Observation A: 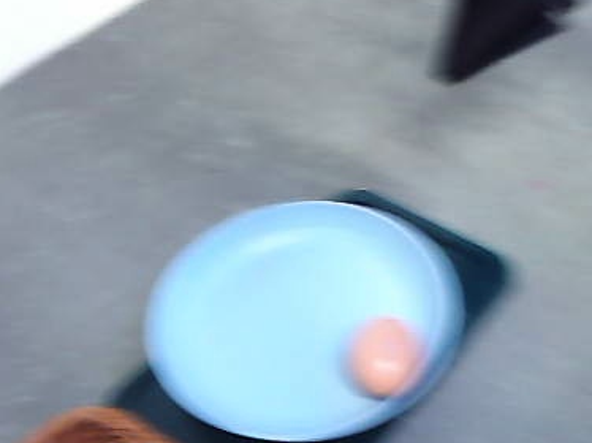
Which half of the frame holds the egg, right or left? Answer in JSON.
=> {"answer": "right"}
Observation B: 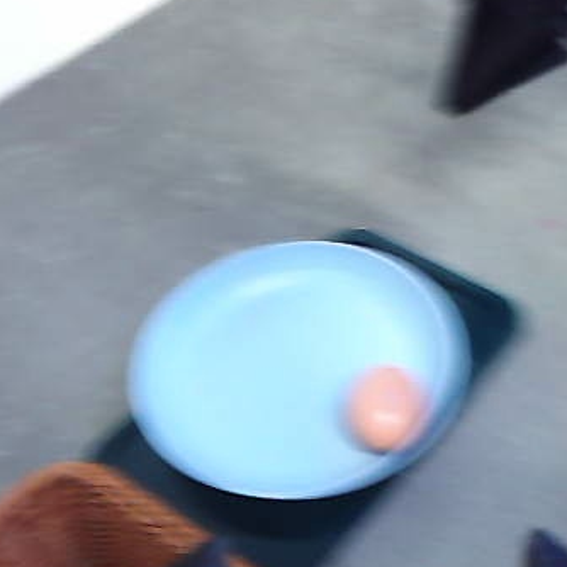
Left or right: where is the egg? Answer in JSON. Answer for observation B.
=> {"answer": "right"}
